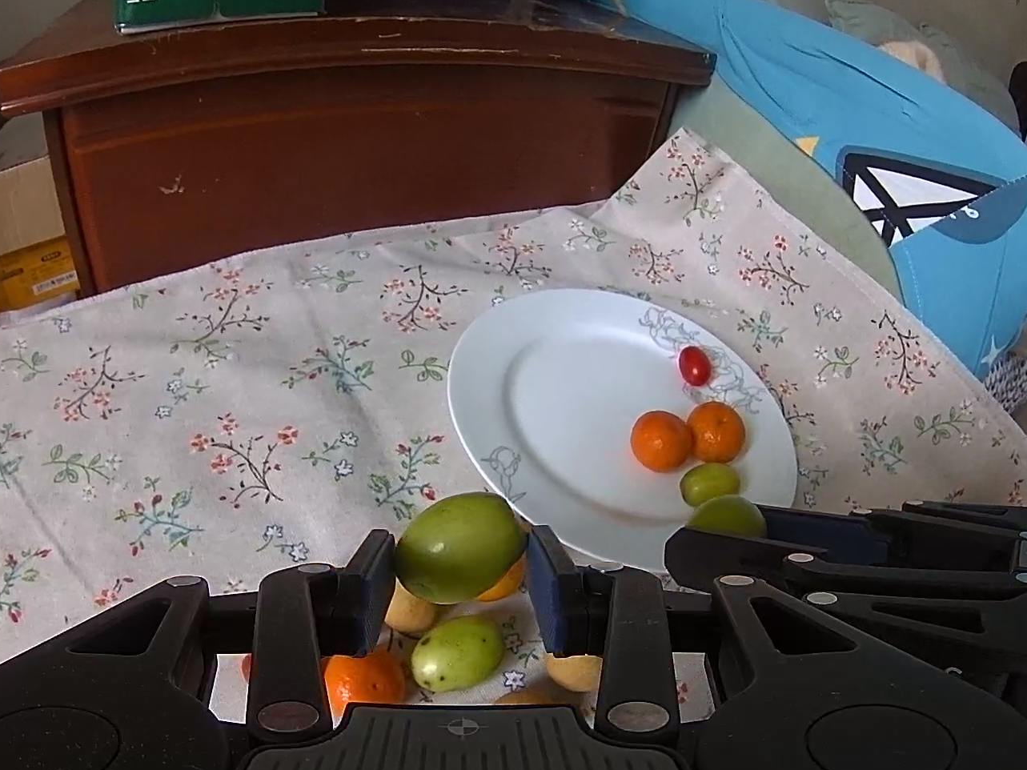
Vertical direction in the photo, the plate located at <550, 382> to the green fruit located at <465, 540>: down.
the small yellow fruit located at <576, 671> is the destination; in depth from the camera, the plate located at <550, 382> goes closer
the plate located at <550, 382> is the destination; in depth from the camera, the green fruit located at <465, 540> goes farther
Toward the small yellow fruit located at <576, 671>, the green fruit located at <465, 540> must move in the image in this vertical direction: down.
